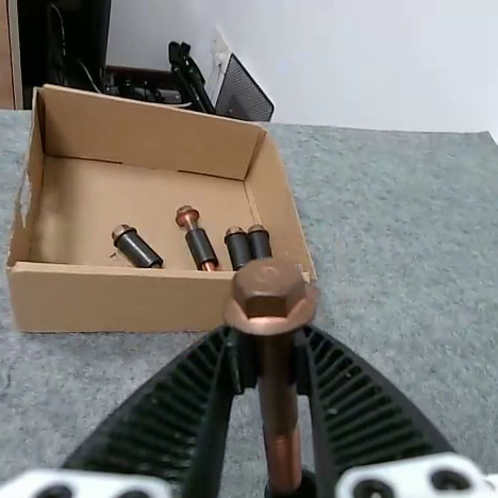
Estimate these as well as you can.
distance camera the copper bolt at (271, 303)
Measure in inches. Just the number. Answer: 4.4
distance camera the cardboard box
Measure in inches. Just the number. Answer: 17.9
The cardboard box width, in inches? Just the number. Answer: 8.0
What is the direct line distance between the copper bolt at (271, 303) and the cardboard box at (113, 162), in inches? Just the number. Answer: 15.3
